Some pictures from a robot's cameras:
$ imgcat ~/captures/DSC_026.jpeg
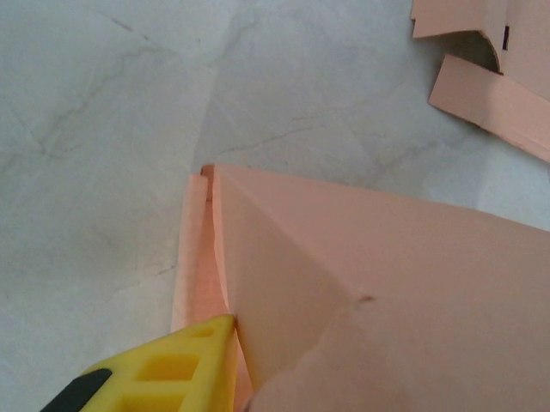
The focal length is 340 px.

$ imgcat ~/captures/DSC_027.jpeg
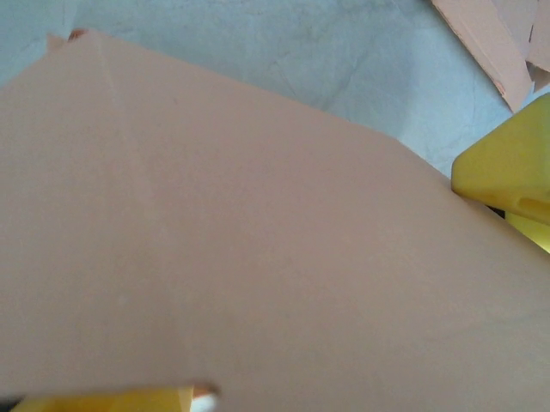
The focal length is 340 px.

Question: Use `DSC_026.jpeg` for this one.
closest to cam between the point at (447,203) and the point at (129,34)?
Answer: The point at (129,34)

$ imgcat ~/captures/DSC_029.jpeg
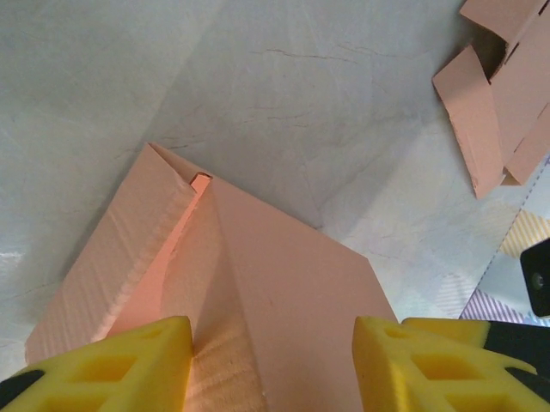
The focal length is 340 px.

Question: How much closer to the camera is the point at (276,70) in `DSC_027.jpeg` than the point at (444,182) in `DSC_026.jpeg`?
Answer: 51 millimeters

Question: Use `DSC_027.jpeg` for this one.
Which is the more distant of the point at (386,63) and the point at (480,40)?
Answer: The point at (480,40)

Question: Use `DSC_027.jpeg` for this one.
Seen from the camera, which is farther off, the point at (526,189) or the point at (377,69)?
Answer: The point at (377,69)

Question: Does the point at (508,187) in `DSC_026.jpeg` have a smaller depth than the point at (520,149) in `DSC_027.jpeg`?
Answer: Nope

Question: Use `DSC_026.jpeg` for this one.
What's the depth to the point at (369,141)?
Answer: 203 millimeters

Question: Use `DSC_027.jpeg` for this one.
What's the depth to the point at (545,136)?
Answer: 99 millimeters

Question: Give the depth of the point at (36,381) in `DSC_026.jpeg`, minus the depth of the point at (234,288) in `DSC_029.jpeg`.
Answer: 41 millimeters

